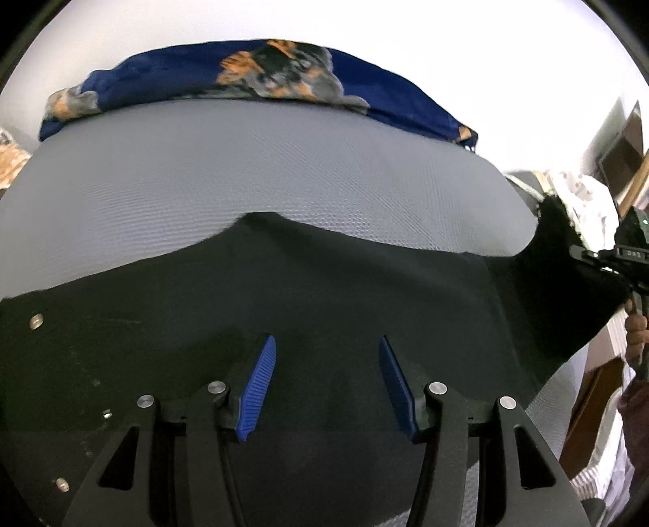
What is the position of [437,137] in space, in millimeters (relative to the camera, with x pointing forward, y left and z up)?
(493, -270, 326)

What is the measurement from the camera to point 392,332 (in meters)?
0.183

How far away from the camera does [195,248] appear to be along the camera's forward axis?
6.53 inches

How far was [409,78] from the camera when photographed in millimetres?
431

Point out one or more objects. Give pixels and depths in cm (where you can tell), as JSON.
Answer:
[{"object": "grey mesh mattress", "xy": [264, 162]}, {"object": "blue floral blanket", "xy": [264, 77], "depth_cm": 32.6}]

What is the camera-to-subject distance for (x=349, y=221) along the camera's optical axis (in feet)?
0.811

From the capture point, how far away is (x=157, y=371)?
0.118m

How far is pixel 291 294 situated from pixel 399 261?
109 millimetres

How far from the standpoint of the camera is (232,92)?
13.14 inches

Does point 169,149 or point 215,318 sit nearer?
point 215,318

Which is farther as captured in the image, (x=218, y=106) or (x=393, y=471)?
(x=218, y=106)

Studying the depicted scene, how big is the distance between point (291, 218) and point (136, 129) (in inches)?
11.71

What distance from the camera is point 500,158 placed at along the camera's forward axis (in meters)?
0.655

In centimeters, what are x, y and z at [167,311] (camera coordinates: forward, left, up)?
(13.8, 10.3, -2.5)

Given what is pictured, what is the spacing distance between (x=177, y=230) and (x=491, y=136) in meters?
0.863

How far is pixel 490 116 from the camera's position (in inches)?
20.39

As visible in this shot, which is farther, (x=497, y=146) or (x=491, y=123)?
(x=497, y=146)

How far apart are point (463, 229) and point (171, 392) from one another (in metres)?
0.371
